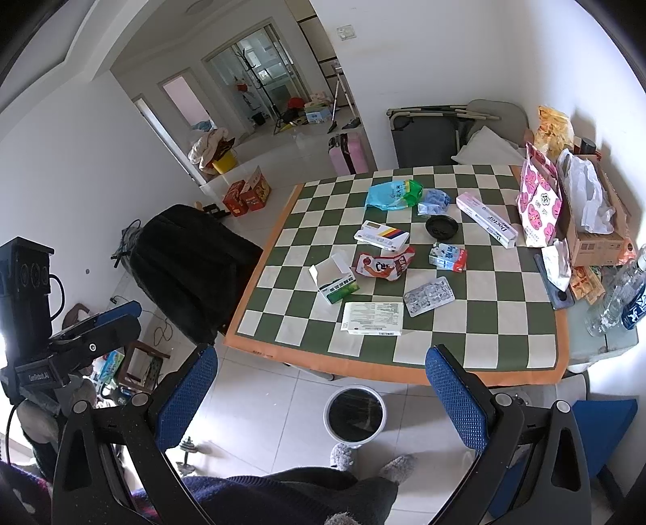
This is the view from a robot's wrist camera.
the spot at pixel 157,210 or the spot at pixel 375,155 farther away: the spot at pixel 157,210
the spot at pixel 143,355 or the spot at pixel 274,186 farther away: the spot at pixel 274,186
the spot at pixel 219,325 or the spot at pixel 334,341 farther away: the spot at pixel 219,325
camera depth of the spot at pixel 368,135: 144 cm
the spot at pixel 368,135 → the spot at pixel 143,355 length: 269 cm
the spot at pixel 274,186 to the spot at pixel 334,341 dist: 243 cm
